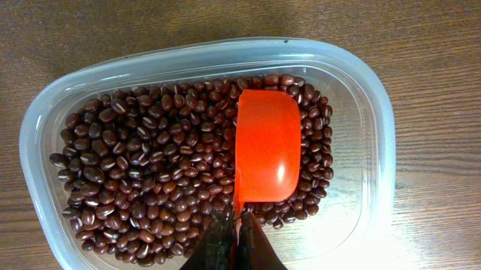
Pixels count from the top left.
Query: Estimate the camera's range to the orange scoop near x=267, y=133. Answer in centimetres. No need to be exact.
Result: approximately 11 cm
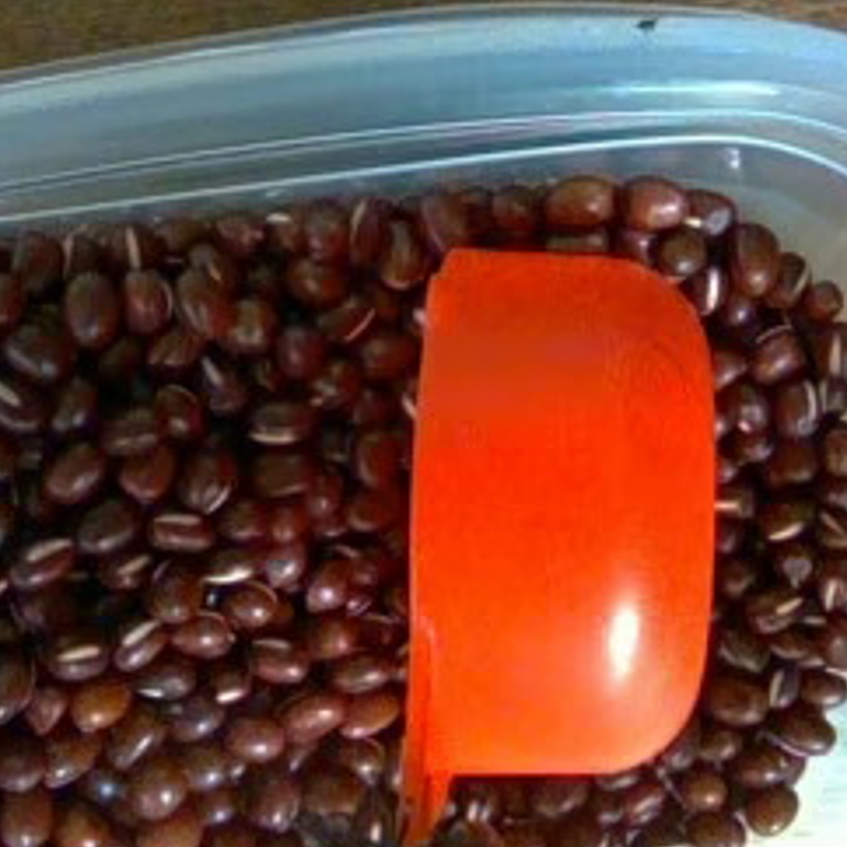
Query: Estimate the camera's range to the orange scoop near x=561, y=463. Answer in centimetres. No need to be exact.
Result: approximately 11 cm
